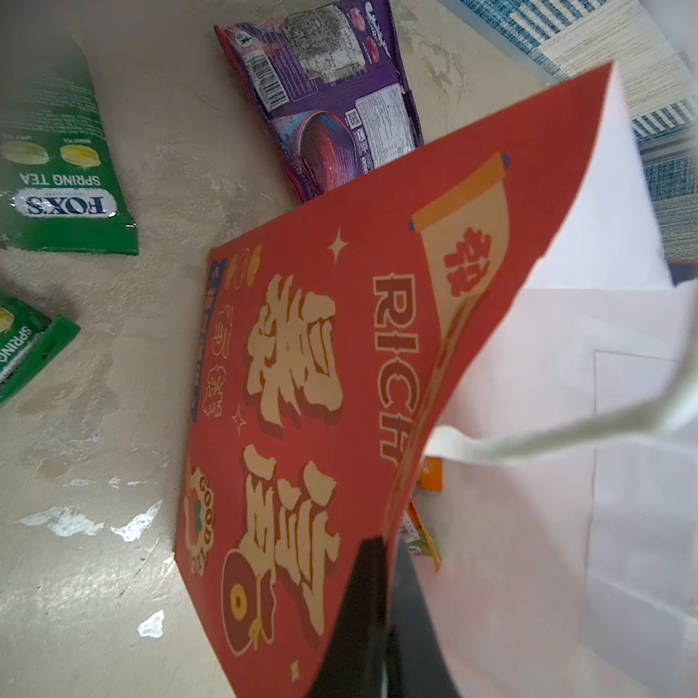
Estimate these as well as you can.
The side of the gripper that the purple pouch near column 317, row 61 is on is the left.
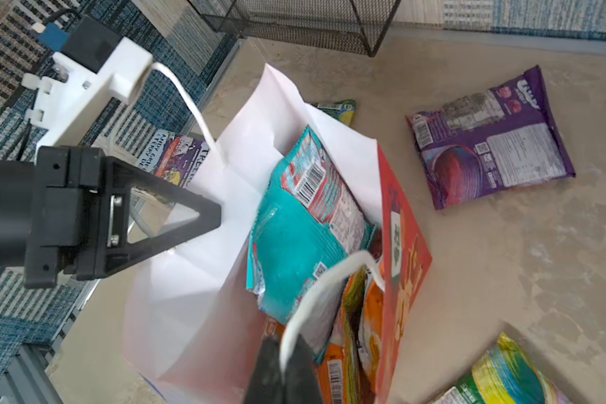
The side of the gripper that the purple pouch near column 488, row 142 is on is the right.
